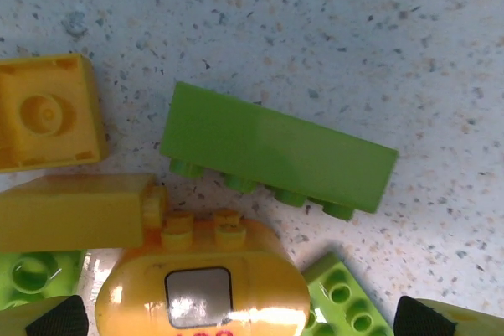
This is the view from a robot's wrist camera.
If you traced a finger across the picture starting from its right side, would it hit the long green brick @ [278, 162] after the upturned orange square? no
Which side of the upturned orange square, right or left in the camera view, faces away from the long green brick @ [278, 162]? left
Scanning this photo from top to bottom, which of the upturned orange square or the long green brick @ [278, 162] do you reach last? the long green brick
